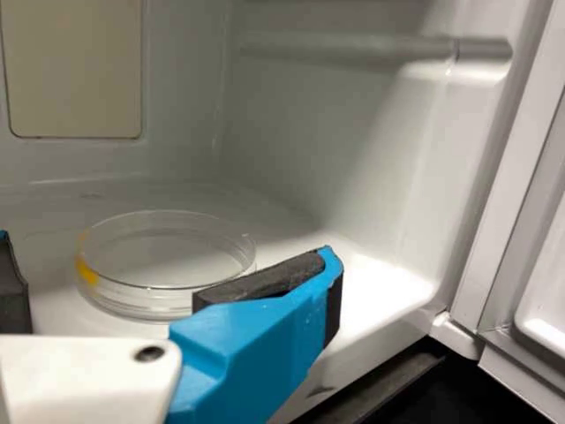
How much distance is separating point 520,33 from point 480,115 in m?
0.04

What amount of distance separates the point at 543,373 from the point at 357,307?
8.7 cm

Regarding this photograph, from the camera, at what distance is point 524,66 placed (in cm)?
18.4

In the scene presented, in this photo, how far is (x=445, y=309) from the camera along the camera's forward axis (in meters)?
0.21

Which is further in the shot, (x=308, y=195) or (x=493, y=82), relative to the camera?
(x=308, y=195)

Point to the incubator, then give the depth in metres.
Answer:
(353, 177), 0.259 metres

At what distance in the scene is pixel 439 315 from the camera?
215mm

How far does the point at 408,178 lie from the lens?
0.22 metres

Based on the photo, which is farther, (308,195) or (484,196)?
(308,195)

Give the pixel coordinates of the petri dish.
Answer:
(163,256)

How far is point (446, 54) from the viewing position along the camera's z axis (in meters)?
0.20

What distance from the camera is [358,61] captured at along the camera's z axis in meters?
0.25

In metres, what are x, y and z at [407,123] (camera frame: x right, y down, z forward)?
(0.071, -0.048, 0.222)

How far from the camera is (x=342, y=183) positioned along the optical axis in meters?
0.27

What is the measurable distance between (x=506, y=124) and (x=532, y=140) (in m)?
0.01

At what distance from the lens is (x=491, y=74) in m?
0.19

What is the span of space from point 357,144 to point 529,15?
10.9cm

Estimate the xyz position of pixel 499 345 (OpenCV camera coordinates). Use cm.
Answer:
(10.9, 6.8, 19.7)

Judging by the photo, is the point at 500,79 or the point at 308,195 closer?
the point at 500,79
